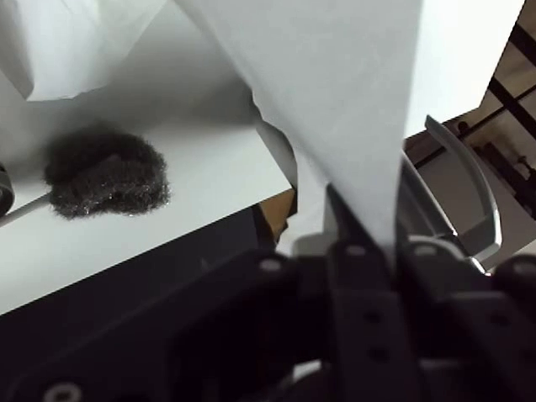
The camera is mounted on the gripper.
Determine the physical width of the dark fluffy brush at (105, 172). roughly 0.094 metres
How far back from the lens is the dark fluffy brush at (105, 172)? roughly 0.474 metres
